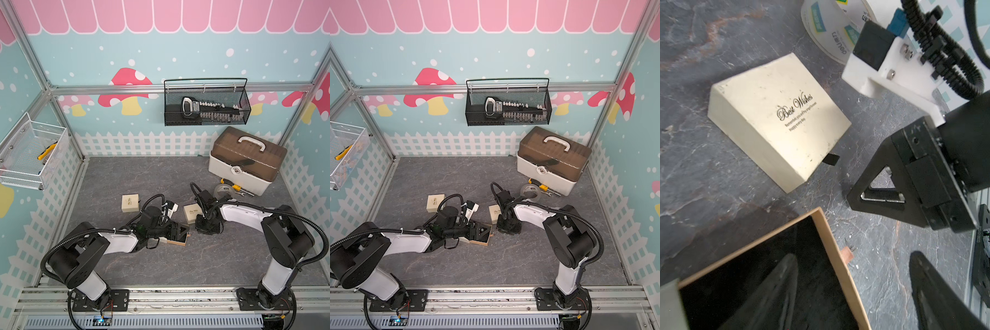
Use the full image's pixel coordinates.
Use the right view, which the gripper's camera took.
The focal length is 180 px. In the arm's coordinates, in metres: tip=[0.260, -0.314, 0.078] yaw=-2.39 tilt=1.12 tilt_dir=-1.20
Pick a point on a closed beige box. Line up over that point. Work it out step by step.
Closed beige box: pixel (780, 125)
Where the gripper would land: (811, 266)
Offset right in the picture: about -0.044 m
Offset up in the picture: about 0.082 m
Picture right, in the arm's axes = (cos(yaw), sin(yaw)) = (cos(-2.39), sin(-2.39)) = (-0.731, -0.683)
Picture up, in the arm's axes = (-sin(yaw), cos(yaw)) = (0.683, -0.731)
Move = offset right * picture right + offset up * picture up = -0.044 * (-0.731, -0.683) + 0.082 * (0.683, -0.731) = (0.088, -0.030) m
Target = tip + move = (0.260, -0.314) + (0.088, -0.030) = (0.348, -0.344) m
Distance to move = sqrt(0.088^2 + (-0.030)^2) = 0.093 m
Lined up to begin with (within 0.02 m)? 0.093 >= 0.02, so no
